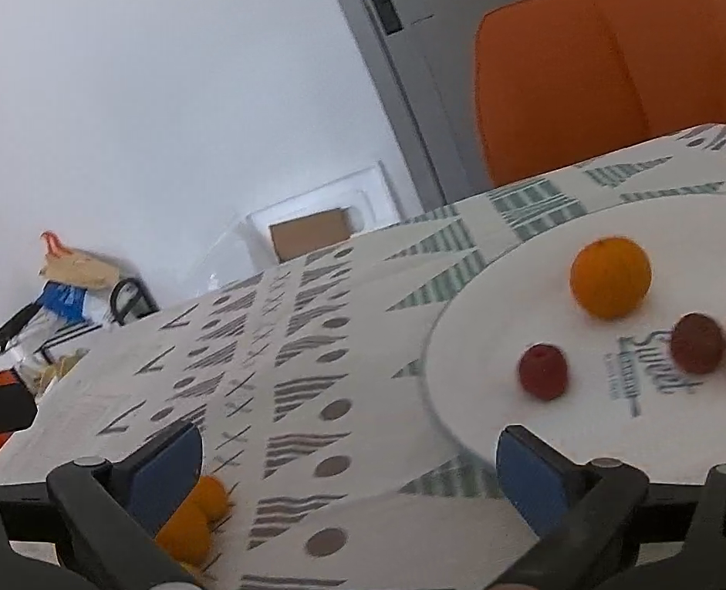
Seen from the camera, point (425, 189) lies at a depth of 1.739 m.
Looking through the camera, point (178, 27) is about 1.570 m away.
The white plate at (484, 341) and point (10, 88) are 2.040 m apart.
Seen from the camera, the white plate at (484, 341) lies at a depth of 0.268 m.
Comparing point (575, 371) and point (10, 88), the smaller distance from the camera belongs to point (575, 371).
Seen from the camera, point (612, 231) lies further off than point (720, 287) by about 0.050 m.
The estimated depth of point (142, 561) from the camera is 0.062 m.
